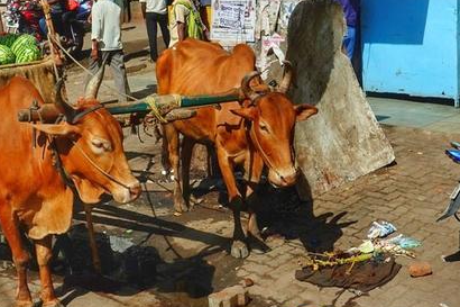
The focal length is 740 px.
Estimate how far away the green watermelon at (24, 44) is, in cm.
738.7
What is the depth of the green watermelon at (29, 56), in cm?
720.7
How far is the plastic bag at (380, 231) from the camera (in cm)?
627.0
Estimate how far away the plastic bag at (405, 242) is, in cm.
603.5
